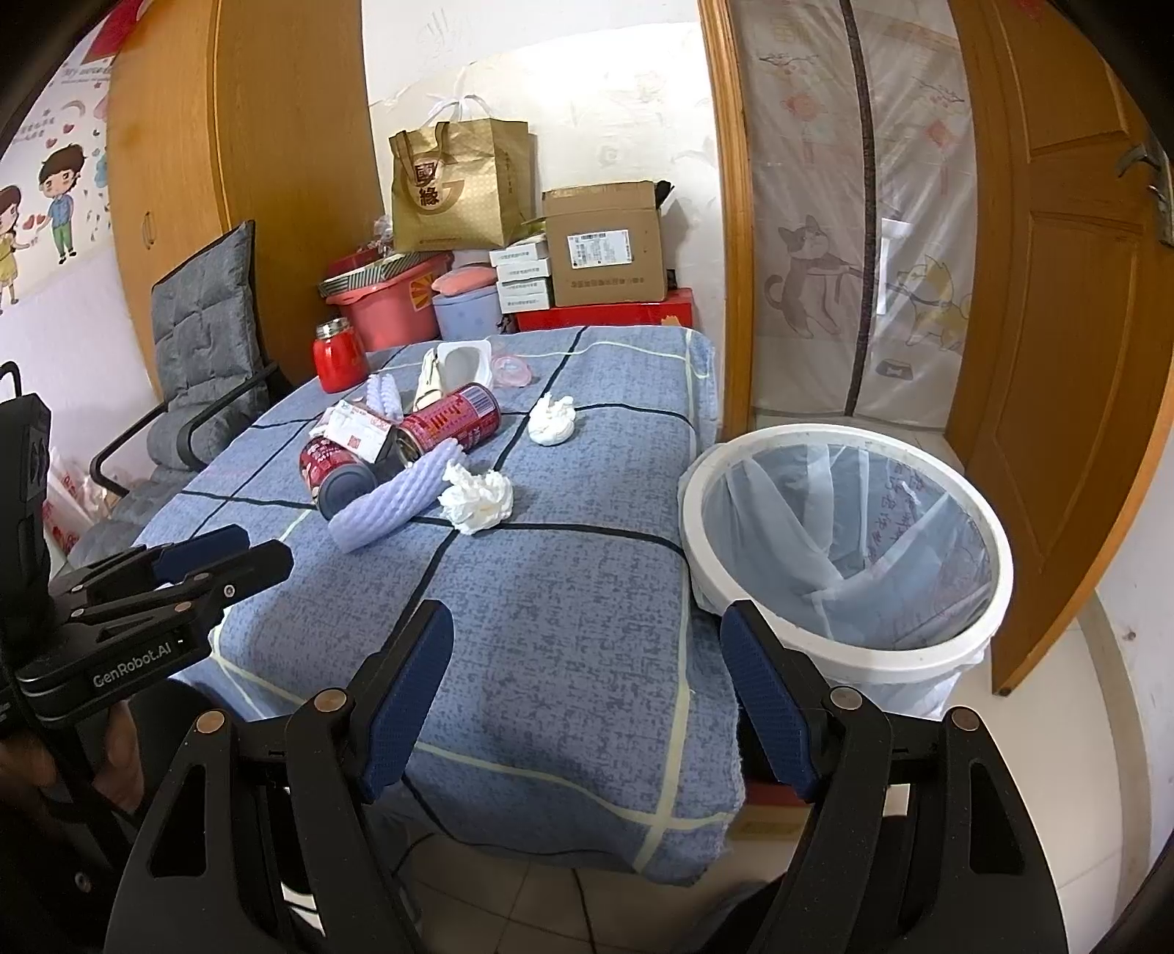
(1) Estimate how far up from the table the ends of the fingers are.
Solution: 7.8 centimeters
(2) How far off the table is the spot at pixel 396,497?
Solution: 2.3 centimeters
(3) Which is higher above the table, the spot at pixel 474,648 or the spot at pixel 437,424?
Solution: the spot at pixel 437,424
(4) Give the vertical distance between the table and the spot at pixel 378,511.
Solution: 2.2 centimeters
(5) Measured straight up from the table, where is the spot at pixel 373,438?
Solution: 4.1 centimeters
